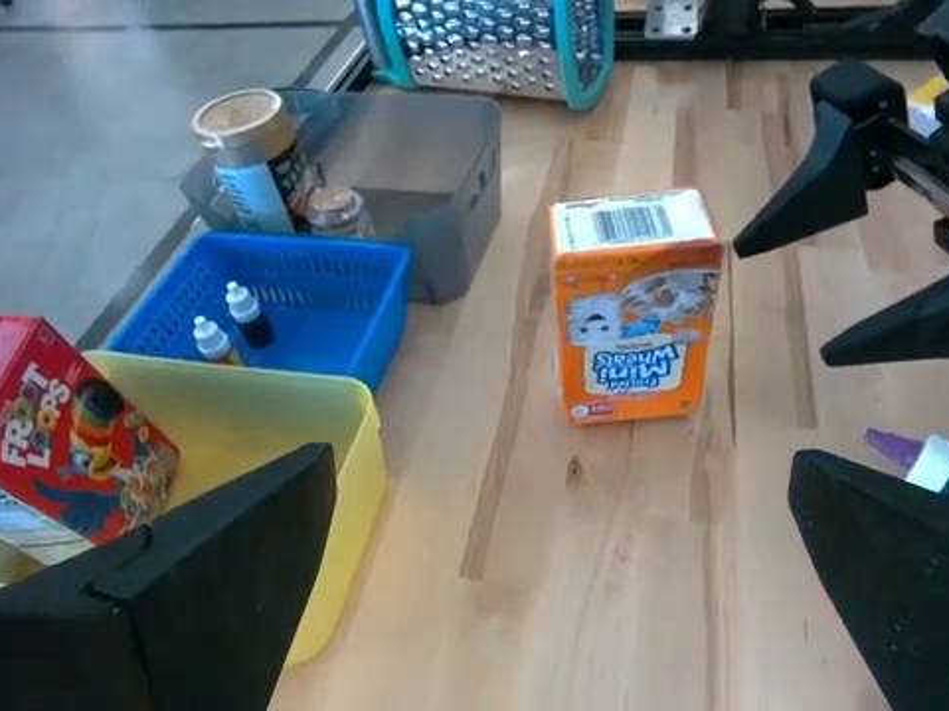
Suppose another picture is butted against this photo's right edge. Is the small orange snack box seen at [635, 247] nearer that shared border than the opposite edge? yes
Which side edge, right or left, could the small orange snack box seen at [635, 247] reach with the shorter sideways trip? right
